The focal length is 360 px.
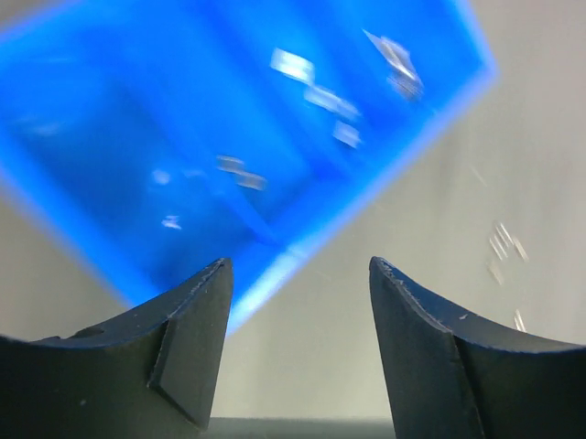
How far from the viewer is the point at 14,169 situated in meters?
0.18

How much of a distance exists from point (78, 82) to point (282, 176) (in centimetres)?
17.1

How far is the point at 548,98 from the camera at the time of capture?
1.587ft

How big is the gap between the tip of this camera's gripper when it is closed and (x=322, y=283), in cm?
20.9

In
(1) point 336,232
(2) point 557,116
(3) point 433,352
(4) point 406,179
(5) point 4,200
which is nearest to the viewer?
(3) point 433,352

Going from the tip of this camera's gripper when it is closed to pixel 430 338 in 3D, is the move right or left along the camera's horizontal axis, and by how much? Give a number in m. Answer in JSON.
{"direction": "right", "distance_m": 0.028}

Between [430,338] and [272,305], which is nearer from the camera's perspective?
[430,338]

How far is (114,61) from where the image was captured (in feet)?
0.87

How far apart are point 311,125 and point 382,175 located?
97 mm

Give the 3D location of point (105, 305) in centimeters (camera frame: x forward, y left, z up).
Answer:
(27.5, 14.9, -6.6)

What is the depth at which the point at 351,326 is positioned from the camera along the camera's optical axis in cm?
36.8

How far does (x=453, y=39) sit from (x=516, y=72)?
0.20 m

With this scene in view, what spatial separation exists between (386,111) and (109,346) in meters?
0.31

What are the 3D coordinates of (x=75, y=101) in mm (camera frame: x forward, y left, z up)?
(256, 161, 86)

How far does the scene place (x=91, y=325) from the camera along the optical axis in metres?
0.27

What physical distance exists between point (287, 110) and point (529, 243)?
385 millimetres

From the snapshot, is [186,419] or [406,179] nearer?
[186,419]

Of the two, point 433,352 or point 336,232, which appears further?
point 336,232

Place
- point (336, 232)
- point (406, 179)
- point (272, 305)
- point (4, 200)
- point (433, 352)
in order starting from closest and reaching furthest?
point (433, 352) → point (4, 200) → point (272, 305) → point (336, 232) → point (406, 179)

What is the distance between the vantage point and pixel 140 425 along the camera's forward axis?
2.78 inches

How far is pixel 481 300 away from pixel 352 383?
0.20 m

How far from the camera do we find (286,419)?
1.128 ft

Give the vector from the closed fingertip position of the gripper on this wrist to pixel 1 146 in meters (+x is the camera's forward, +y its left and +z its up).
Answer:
(0.033, 0.154, 0.057)

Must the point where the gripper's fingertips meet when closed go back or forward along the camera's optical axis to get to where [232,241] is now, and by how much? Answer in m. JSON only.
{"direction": "forward", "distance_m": 0.159}

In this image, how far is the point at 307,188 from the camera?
0.33m

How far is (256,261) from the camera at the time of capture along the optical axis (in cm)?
26.0

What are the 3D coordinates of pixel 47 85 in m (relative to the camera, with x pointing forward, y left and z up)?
(0.240, 0.170, 0.092)
